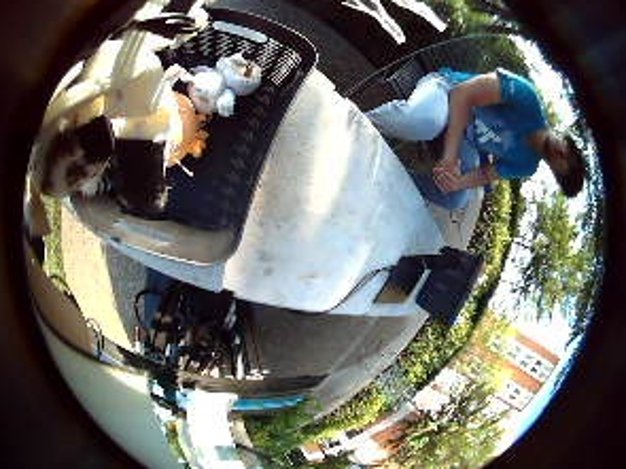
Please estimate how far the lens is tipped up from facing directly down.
33°.

